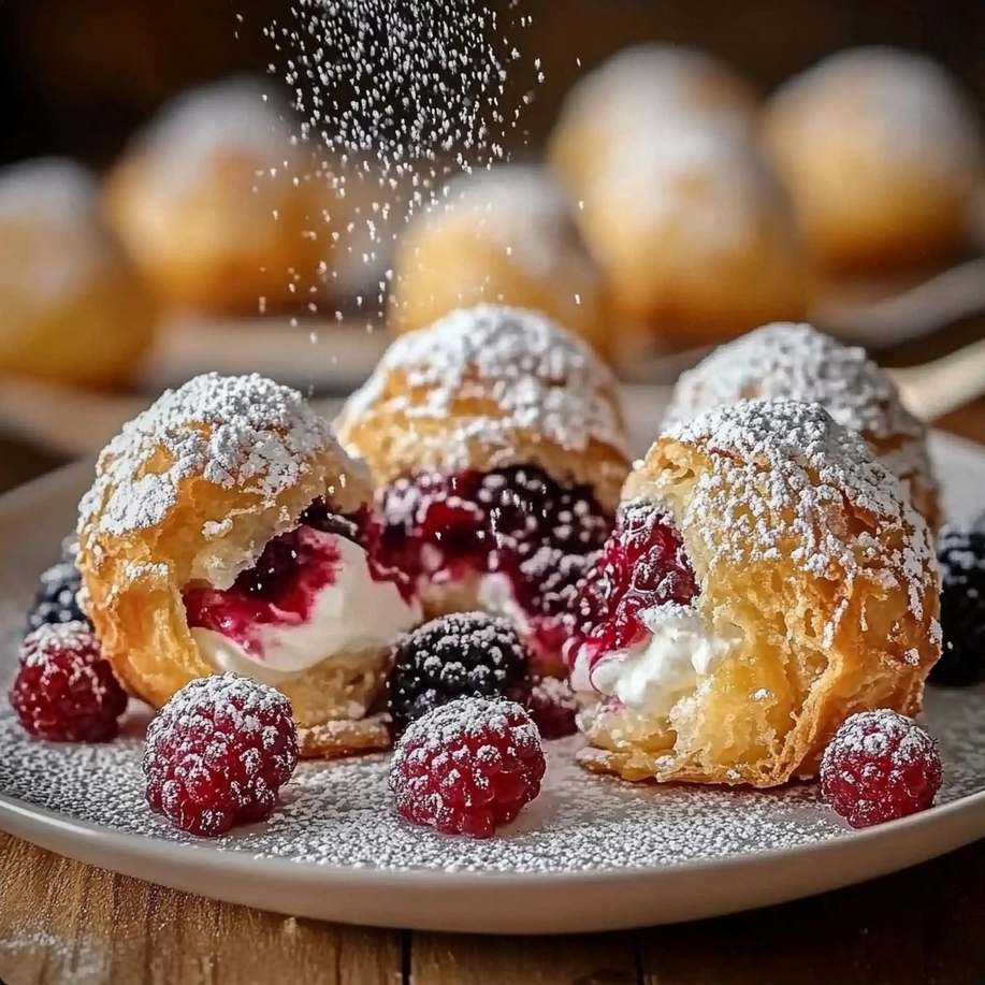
Edge to edge, the cream puff filled with berry at [752, 600] spans 61 millimeters.
For the crisp pastry shell at [776, 640], the width is 56 millimeters.
For the sugar-dusted raspberry at [220, 753] versus the blurred background pastry at [226, 204], closer to the camera is the sugar-dusted raspberry.
To grasp the blurred background pastry at [226, 204], the gripper must open about 63 millimeters.
The physical length of the raspberry at [629, 583] comes to roughly 27 millimeters.
The z-distance from the camera to the raspberry at [629, 583] is 347 millimeters.
